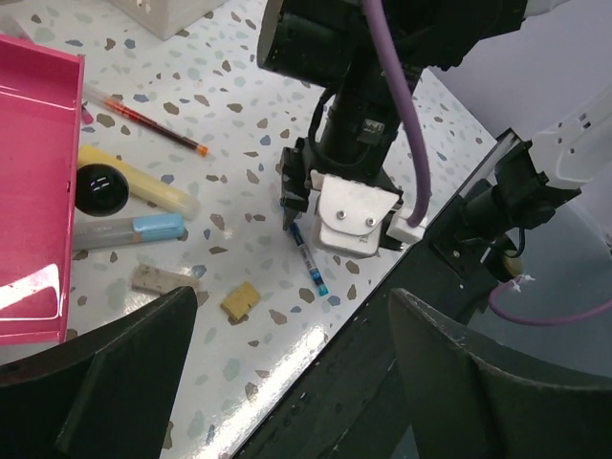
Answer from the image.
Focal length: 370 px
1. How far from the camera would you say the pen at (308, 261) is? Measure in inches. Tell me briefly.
From the lens, the pen at (308, 261) is about 15.9 inches away.
